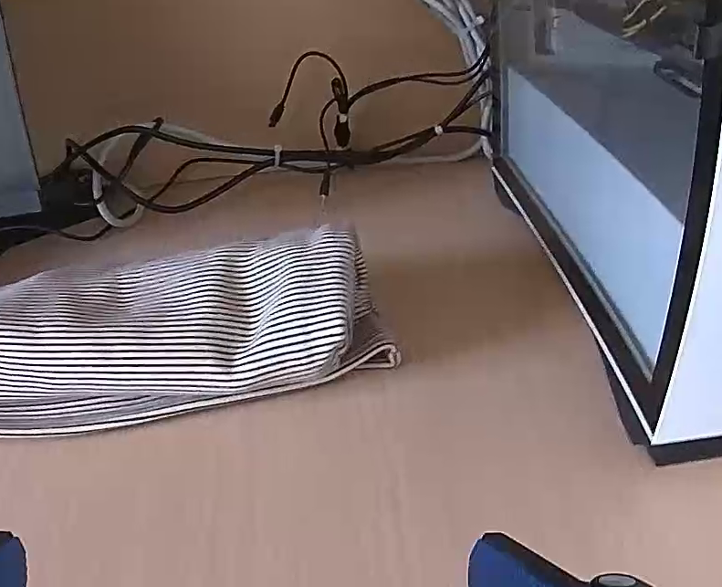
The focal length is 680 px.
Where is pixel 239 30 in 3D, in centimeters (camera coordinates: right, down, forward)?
(-10.1, -23.8, 57.8)

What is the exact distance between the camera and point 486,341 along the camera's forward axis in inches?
16.89

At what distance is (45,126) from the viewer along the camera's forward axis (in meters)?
0.60

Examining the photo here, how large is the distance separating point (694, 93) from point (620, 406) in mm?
184

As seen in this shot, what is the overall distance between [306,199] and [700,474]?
401 millimetres

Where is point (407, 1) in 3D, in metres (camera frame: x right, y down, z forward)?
(0.049, -0.266, 0.583)

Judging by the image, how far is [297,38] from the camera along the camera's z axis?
587mm

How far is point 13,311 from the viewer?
1.204ft

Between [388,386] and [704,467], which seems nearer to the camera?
[704,467]

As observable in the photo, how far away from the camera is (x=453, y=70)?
0.62 metres

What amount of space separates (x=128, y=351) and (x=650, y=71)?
0.31 meters

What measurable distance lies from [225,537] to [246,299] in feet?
0.45

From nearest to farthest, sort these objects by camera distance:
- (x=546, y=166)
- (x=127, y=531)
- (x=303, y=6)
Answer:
1. (x=127, y=531)
2. (x=546, y=166)
3. (x=303, y=6)

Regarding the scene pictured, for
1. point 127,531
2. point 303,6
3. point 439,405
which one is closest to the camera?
point 127,531

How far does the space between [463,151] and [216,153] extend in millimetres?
235

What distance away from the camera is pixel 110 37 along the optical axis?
0.57 m

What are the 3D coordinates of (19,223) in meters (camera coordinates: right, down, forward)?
(-0.315, -0.073, 0.582)

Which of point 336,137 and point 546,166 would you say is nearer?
point 546,166

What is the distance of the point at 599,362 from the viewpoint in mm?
405

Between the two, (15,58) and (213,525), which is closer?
(213,525)

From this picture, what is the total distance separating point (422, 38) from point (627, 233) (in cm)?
32.8

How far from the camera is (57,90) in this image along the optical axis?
1.922 ft

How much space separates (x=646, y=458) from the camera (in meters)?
0.34
